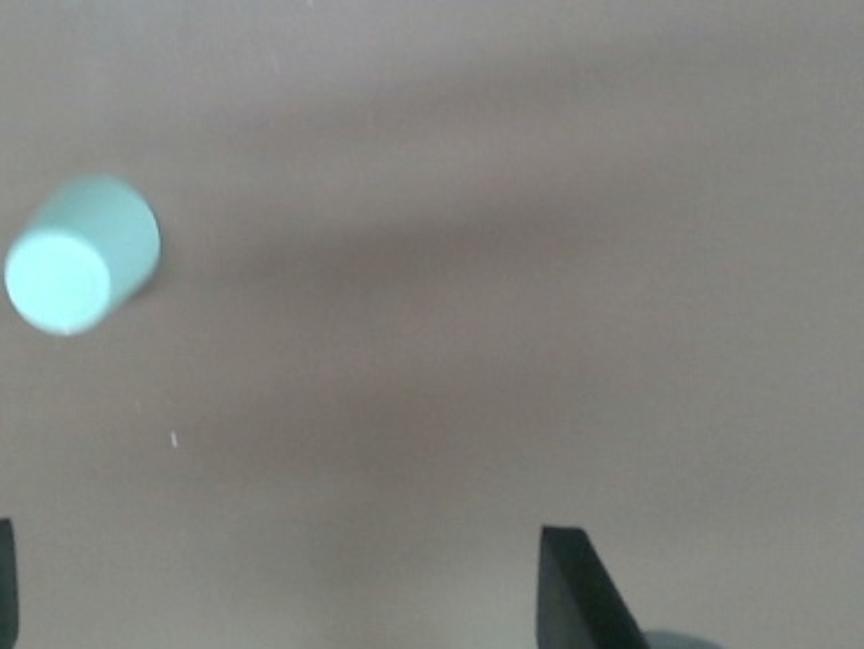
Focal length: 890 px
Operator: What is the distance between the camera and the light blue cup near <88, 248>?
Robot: 46.1 cm
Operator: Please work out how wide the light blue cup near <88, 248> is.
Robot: 6.7 cm
